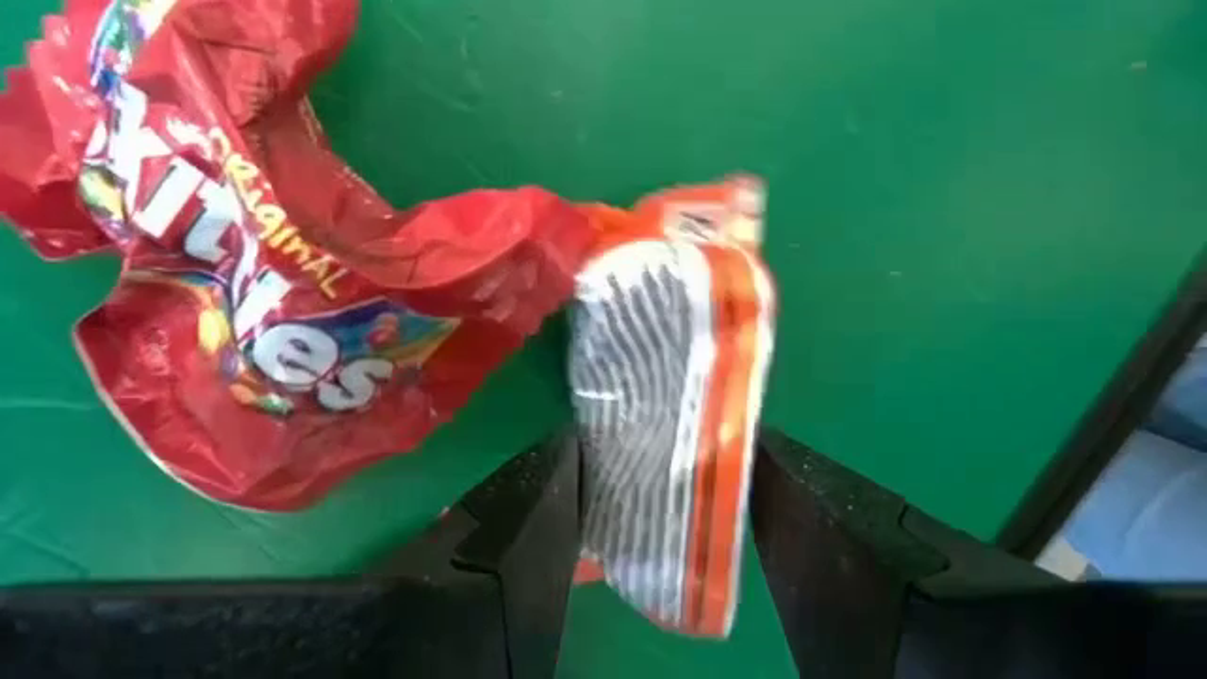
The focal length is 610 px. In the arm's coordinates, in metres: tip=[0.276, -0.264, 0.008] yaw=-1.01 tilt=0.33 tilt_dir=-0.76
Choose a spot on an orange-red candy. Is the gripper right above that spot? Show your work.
Orange-red candy: pixel (672, 434)
Going straight down, the gripper lands at: (665, 451)
Offset right in the picture ≈ -0.005 m
Offset up in the picture ≈ 0.010 m
Picture right, in the arm's axes = (cos(yaw), sin(yaw)) = (cos(-1.01), sin(-1.01)) = (0.532, -0.847)
Picture up, in the arm's axes = (-sin(yaw), cos(yaw)) = (0.847, 0.532)
Move = offset right × picture right + offset up × picture up = -0.005 × (0.532, -0.847) + 0.010 × (0.847, 0.532) = (0.006, 0.010) m
Target = tip + move = (0.276, -0.264) + (0.006, 0.010) = (0.282, -0.254) m
Length of the move = √(0.006² + 0.010²) = 0.012 m
Lined up (within 0.02 m)? 0.012 < 0.02, so yes
